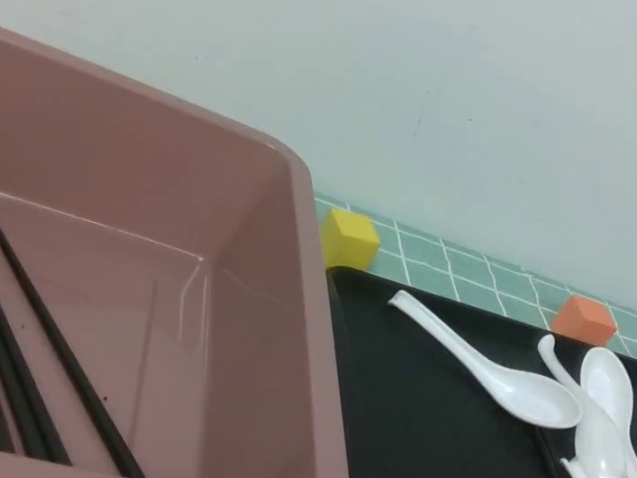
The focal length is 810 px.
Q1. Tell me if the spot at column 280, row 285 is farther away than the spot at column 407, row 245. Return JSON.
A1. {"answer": false}

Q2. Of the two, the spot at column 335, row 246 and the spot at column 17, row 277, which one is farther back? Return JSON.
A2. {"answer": "spot at column 335, row 246"}

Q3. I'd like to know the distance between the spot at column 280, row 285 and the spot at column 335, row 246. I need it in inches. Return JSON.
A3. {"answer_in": 6.7}

